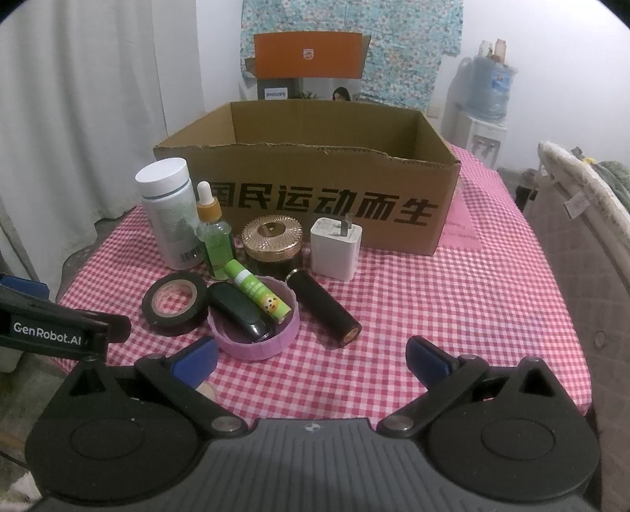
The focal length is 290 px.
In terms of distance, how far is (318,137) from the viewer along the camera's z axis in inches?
17.07

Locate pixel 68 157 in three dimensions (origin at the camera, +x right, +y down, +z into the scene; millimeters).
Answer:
(-974, -454, 822)

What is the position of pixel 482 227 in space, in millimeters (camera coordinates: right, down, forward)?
(226, -59, 348)

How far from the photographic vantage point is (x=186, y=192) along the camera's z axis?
242 mm

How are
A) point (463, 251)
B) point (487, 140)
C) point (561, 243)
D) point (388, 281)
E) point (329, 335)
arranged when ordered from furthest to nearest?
point (487, 140) > point (561, 243) > point (463, 251) > point (388, 281) > point (329, 335)

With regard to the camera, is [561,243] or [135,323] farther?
[561,243]

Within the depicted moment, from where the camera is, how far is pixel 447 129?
157.1 cm

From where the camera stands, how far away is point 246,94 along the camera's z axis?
5.388 feet

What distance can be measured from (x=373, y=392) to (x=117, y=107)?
139.5 centimetres

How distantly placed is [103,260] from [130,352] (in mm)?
153

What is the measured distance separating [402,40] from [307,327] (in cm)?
178.6

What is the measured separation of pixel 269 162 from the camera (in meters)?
0.254

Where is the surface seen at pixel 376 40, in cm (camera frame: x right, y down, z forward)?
(36.4, -132.2, 130.0)

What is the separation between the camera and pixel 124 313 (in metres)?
0.247

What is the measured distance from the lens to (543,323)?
238 mm

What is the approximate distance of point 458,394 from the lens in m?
0.066

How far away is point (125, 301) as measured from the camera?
0.849 ft

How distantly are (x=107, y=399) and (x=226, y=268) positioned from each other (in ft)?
0.598

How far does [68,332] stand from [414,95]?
1.900m

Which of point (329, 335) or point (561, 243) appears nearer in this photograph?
point (329, 335)

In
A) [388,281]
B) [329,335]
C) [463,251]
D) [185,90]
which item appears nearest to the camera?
[329,335]

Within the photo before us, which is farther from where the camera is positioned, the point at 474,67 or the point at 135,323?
the point at 474,67

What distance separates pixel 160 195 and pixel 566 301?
0.745 metres
